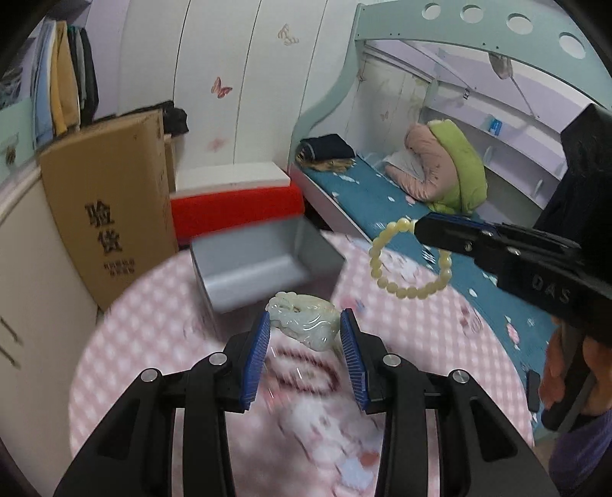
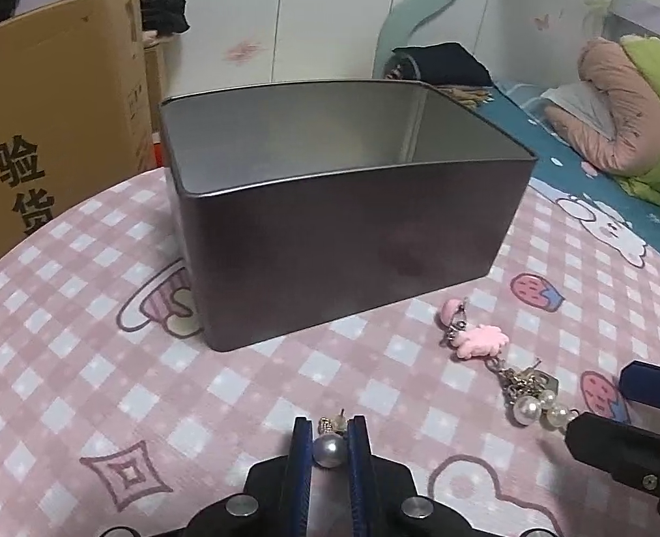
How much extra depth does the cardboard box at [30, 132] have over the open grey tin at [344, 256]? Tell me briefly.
0.42 m, approximately.
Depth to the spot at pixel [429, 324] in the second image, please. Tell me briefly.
0.17 m from the camera.
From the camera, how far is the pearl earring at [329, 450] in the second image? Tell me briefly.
Approximately 0.12 m.
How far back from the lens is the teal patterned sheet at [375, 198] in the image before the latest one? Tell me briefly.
Approximately 1.24 m.
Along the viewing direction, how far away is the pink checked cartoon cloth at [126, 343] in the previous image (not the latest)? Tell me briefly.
Close to 0.19 m.
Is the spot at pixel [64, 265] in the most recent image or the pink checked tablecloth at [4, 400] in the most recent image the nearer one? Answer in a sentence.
Pretty sure it's the pink checked tablecloth at [4, 400] in the most recent image.
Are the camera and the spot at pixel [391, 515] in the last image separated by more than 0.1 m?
no
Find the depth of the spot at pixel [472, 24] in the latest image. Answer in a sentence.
I'd estimate 1.35 m.
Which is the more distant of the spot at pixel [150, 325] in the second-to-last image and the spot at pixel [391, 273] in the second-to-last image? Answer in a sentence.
I think the spot at pixel [391, 273] in the second-to-last image.
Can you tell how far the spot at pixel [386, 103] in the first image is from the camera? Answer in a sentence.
I'd estimate 1.50 m.
